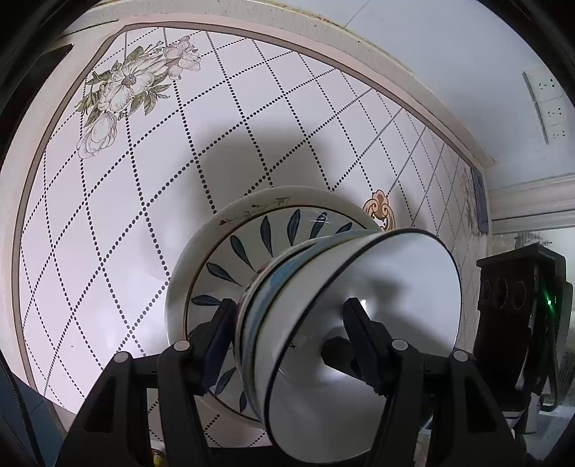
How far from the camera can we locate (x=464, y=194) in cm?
33.6

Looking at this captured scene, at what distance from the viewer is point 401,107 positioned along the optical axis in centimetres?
27.7

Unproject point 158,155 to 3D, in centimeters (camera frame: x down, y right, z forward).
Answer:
(-7.8, -11.5, 15.6)

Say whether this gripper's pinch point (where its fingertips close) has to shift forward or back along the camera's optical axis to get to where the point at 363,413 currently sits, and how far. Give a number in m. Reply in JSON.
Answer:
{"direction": "back", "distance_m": 0.035}

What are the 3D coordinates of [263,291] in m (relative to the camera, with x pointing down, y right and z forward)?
(0.020, -0.011, 0.091)

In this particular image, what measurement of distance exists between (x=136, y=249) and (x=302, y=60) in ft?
0.955

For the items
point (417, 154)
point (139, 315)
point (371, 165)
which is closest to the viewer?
point (139, 315)

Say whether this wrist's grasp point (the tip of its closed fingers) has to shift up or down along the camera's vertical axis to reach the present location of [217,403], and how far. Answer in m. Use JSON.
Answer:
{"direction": "down", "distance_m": 0.076}

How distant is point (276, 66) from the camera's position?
0.200 meters

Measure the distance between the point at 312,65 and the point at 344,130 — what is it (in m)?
0.111

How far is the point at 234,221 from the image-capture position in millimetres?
136

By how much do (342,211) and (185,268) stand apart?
0.389 ft

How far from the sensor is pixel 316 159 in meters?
0.210

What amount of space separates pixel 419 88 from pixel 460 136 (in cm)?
18.3

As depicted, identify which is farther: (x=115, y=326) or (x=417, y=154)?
(x=417, y=154)

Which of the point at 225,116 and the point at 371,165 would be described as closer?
the point at 225,116

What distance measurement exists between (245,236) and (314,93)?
0.198m

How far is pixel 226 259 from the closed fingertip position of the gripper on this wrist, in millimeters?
48

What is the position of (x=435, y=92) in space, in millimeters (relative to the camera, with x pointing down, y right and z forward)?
(-284, 273, 268)

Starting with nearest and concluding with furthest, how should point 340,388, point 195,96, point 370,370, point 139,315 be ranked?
point 370,370
point 340,388
point 139,315
point 195,96

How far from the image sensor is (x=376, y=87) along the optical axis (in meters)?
0.259

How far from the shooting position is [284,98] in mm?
201

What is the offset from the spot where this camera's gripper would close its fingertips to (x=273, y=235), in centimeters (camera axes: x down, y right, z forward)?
(-4.1, -1.1, 2.4)

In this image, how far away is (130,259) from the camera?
0.476 feet

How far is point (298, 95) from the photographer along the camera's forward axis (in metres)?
0.208

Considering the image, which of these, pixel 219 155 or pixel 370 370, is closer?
pixel 370 370

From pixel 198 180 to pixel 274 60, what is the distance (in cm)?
18.5
